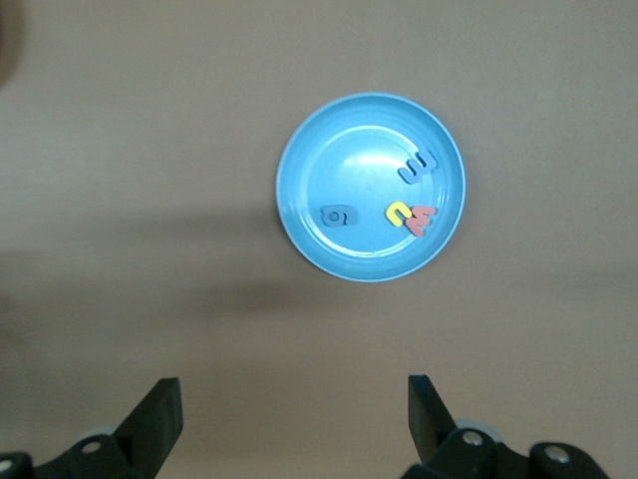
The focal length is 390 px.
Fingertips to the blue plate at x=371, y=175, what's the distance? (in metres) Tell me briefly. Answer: It's 0.297 m.
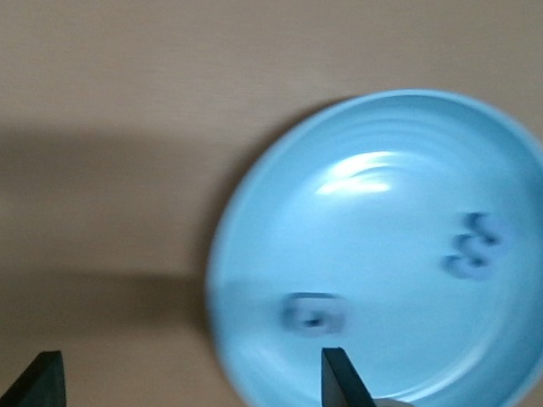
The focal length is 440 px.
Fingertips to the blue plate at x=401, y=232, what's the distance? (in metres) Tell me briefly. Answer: It's 0.139 m.
